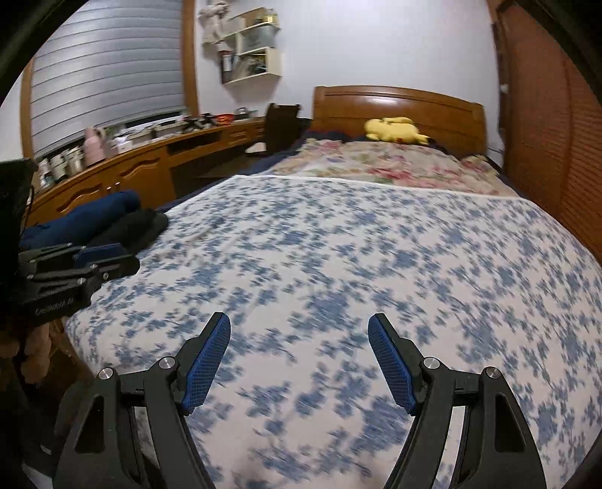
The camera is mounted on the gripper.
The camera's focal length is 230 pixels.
Tell me how far into the scene pixel (166, 153) sits, measured from the camera. I need it in centimetres.

About 114.8 centimeters.

Tell me how far into the scene pixel (122, 118) sits, measured from the camera. I need it in centimetres.

About 119.9 centimeters.

Tell me how far into the scene pixel (449, 374) sits, measured from the camera. I need it in centimetres.

About 5.9 centimeters.

Tell me how far into the scene pixel (472, 91) sits, measured from the camera. I need it in centimetres.

About 125.5 centimeters.

